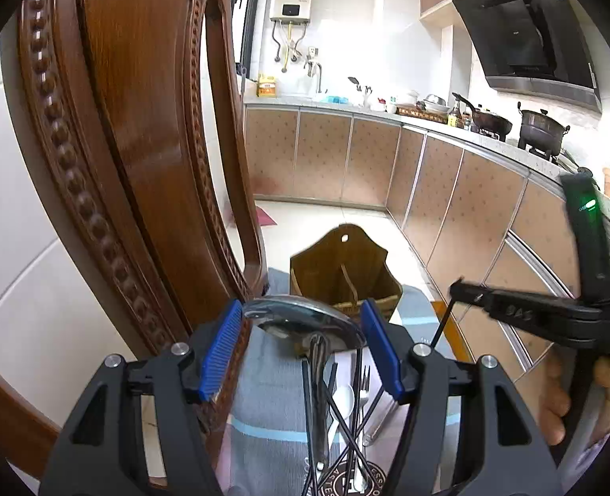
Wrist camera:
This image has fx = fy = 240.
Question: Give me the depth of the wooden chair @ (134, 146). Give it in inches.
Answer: 4.5 in

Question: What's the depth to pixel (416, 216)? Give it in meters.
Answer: 1.335 m

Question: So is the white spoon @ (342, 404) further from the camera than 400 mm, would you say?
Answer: No

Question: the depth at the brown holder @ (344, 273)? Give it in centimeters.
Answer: 32.0 cm

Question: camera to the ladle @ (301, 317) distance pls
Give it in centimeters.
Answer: 12.2 cm

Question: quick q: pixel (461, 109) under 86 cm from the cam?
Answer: No

